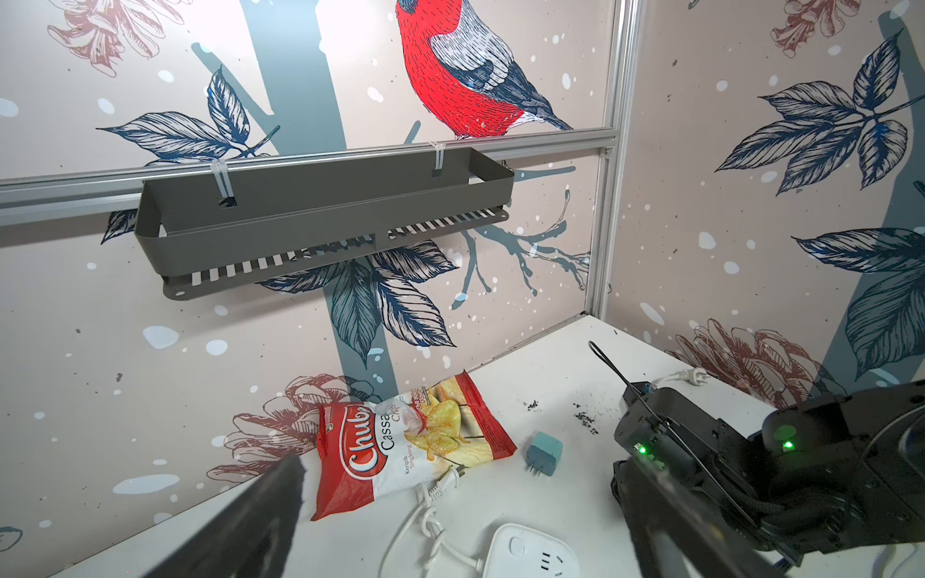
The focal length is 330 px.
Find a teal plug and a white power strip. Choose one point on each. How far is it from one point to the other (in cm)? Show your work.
Teal plug: pixel (544, 452), depth ≈ 47.8 cm
White power strip: pixel (525, 552), depth ≈ 36.4 cm
Gap in the image plane ≈ 7.1 cm
Depth gap = 47.8 - 36.4 = 11.4 cm
Straight-line distance = √(gap in the image plane² + depth gap²) = √(7.1² + 11.4²) = 13.4 cm
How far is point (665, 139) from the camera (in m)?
0.647
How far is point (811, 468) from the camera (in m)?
0.219
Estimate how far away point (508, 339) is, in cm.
77.7
